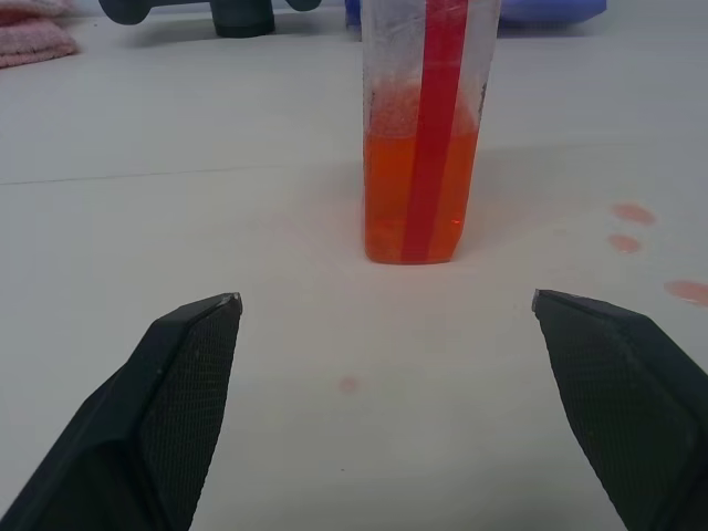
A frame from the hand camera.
<question>What distance is pixel [399, 94] from the camera at? Report lengths in centimetres. Roughly is fine.</question>
<answer>15</answer>
<question>How far into the scene is pixel [154, 393], counting from the camera? Report lengths in centimetres. Roughly is fine.</question>
<answer>6</answer>
<question>Work out which of pixel [461, 185] and pixel [408, 21] is closer to the camera.</question>
<answer>pixel [408, 21]</answer>
<question>Please compare pixel [35, 27] and pixel [399, 312] and say which is nearer to the camera.</question>
<answer>pixel [399, 312]</answer>
<question>Estimate the camera's range to pixel [667, 240]. Report lengths in centimetres. Roughly is fine.</question>
<answer>21</answer>
